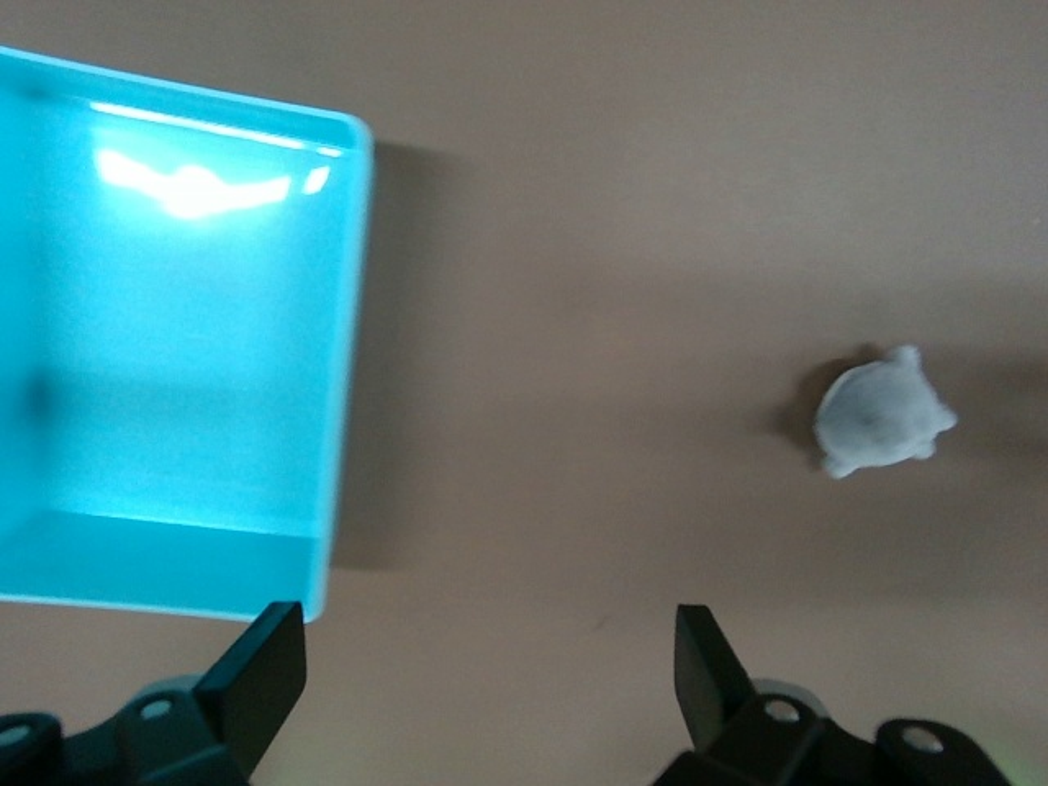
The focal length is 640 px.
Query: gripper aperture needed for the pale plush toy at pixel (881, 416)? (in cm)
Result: 9.2 cm
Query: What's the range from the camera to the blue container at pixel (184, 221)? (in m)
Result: 0.438 m
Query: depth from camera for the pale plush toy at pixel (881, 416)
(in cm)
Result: 47.7 cm
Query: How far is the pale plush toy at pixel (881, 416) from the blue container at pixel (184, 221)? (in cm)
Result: 52.6 cm
